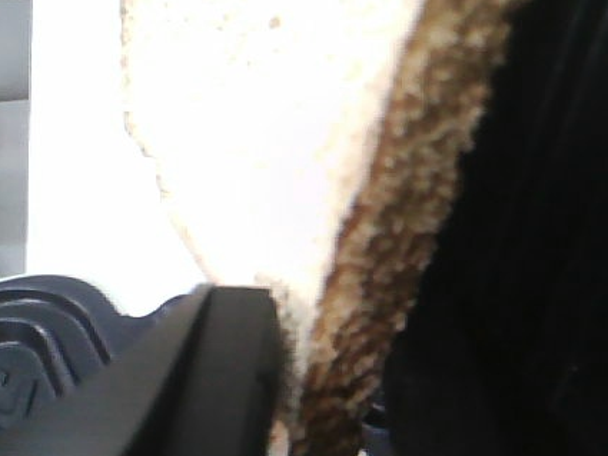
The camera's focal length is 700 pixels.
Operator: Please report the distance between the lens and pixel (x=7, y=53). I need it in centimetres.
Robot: 89.1
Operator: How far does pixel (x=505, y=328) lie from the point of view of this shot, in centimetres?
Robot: 12.0
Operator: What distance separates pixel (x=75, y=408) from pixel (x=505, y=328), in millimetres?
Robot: 72
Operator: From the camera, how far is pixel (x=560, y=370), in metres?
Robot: 0.115
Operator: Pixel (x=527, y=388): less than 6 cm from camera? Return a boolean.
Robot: False
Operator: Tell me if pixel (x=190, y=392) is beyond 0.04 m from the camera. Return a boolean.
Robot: True
